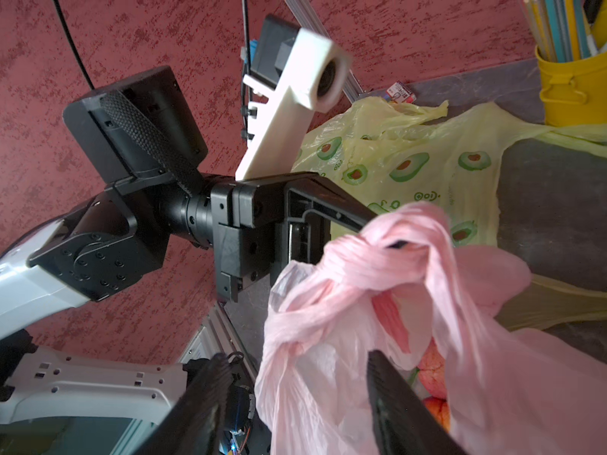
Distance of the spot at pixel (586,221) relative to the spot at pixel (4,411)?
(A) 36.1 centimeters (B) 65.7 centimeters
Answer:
B
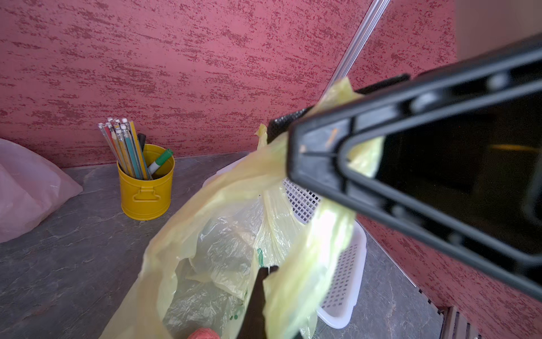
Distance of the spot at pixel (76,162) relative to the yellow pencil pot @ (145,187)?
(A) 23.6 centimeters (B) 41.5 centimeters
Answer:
A
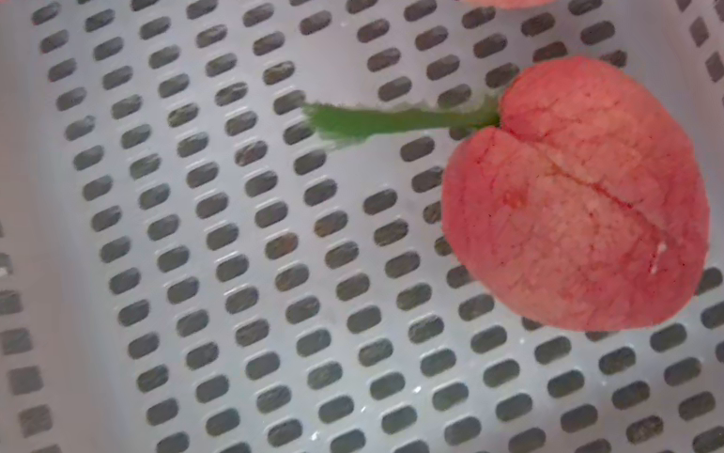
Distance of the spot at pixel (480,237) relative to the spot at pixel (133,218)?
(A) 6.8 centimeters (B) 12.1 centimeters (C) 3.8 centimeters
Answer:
B
